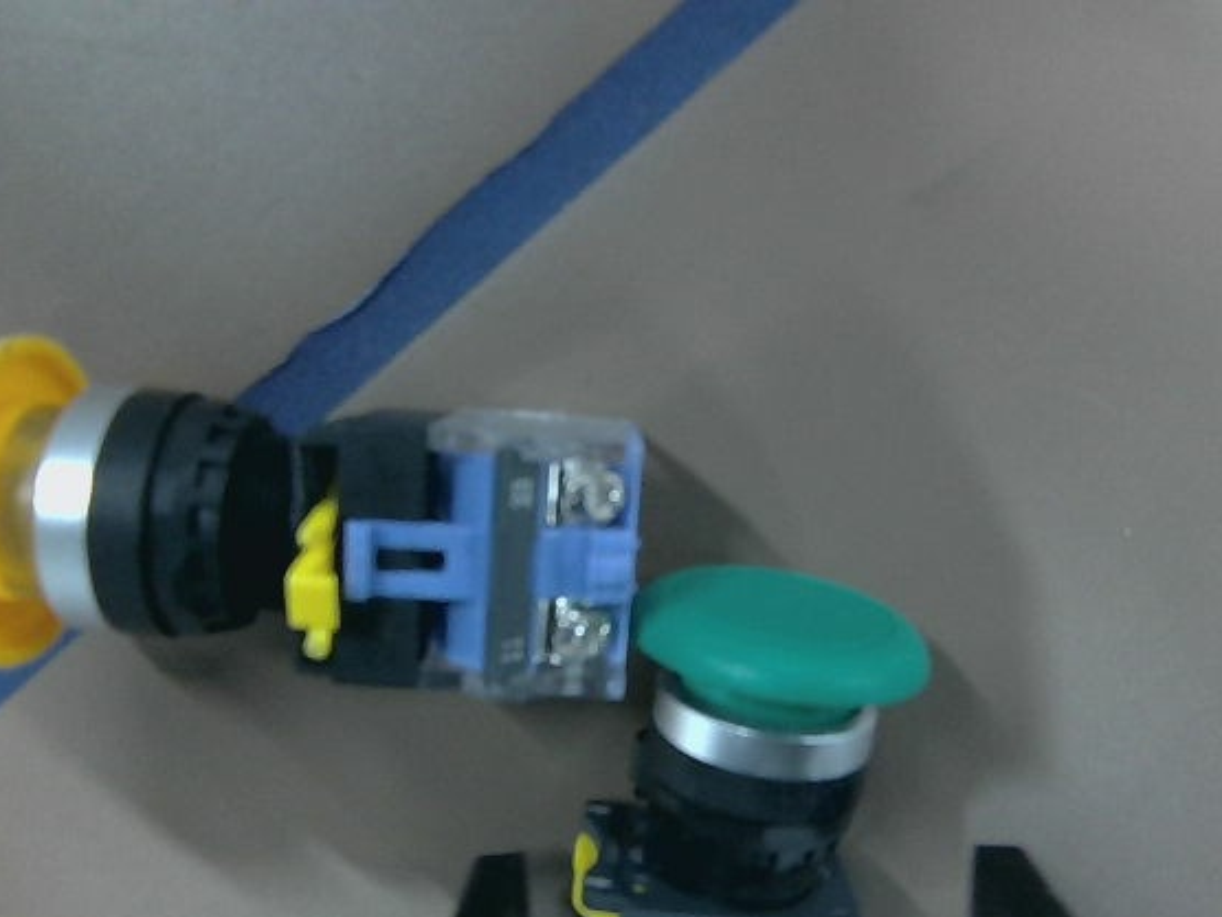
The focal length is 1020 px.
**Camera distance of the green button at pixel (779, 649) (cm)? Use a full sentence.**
Seen from the camera, the green button at pixel (779, 649) lies at a depth of 11.8 cm.

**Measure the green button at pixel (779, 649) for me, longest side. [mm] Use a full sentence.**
Measured end to end, the green button at pixel (779, 649) is approximately 36 mm.

